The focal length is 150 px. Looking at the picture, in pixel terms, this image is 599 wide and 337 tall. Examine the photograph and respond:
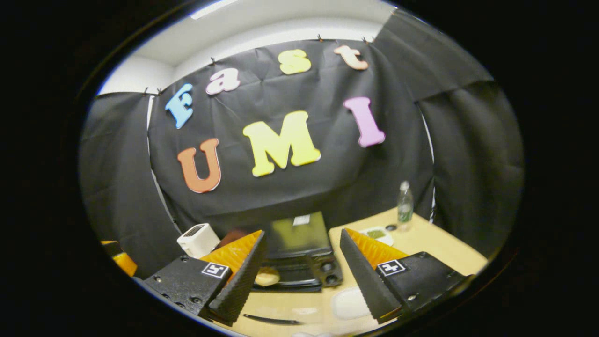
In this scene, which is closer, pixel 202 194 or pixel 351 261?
pixel 351 261

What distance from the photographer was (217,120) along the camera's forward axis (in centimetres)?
68.7

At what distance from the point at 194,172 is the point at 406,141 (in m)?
1.218

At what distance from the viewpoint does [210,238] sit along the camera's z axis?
23.38 inches

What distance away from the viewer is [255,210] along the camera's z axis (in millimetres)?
708

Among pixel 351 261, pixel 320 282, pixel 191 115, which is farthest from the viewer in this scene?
pixel 191 115

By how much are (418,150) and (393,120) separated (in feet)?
0.826

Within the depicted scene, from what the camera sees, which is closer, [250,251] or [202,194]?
[250,251]

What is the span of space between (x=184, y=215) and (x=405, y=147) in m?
1.444

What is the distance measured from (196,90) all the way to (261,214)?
0.970 m

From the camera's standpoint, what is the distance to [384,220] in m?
0.560

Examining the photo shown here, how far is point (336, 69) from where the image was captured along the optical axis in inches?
26.73

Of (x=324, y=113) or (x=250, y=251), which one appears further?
(x=324, y=113)

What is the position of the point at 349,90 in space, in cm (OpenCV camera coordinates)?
(27.9, -52.3, 69.6)

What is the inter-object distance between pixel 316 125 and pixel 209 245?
0.879 m

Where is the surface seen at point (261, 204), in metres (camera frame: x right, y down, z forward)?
(-0.191, 0.185, 0.710)

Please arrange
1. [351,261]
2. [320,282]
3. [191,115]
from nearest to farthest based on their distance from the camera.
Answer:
1. [351,261]
2. [320,282]
3. [191,115]

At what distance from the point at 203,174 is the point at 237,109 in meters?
0.443

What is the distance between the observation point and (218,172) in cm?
69.1

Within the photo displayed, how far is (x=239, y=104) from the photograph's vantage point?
0.706 meters

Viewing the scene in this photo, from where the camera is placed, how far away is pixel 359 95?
0.688 meters

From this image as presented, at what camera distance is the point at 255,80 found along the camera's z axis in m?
0.699

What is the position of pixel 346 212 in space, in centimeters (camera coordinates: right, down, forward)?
(23.5, 23.9, 71.2)
